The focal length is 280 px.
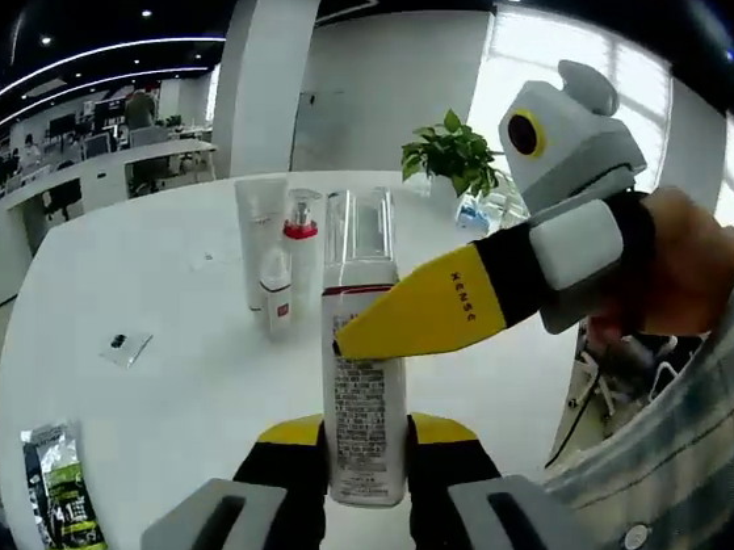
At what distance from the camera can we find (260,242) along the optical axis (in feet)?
0.886

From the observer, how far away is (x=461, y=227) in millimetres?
858

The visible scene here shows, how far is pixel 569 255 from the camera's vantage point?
0.215 ft

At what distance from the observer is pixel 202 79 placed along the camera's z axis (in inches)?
142.19

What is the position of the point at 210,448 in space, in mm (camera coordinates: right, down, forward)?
(-143, 156, 187)

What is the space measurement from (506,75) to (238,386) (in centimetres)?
266.7

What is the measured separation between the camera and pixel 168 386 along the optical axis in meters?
0.225

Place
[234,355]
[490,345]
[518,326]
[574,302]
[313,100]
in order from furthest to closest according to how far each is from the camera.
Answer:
[313,100]
[518,326]
[490,345]
[234,355]
[574,302]

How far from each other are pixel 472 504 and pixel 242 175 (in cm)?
284.5

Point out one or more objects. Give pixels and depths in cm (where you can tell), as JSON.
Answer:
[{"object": "small bottle", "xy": [277, 307], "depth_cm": 28.7}, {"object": "white pump bottle", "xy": [360, 390], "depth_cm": 8.6}, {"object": "green sachet", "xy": [61, 488]}, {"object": "potted plant", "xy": [454, 158], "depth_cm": 87.5}, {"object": "white tube", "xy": [259, 232], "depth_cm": 26.6}, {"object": "red-collared bottle", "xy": [303, 239], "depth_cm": 30.3}]

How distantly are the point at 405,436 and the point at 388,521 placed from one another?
0.554 feet

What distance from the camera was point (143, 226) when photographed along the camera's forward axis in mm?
511

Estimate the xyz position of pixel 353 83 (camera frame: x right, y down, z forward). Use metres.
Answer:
(-0.134, -2.141, 2.555)

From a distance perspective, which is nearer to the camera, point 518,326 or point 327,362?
point 327,362

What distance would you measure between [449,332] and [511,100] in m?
2.533

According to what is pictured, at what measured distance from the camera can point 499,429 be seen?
25.8cm

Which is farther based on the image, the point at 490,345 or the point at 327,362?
the point at 490,345

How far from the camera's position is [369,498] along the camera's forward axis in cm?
7.5
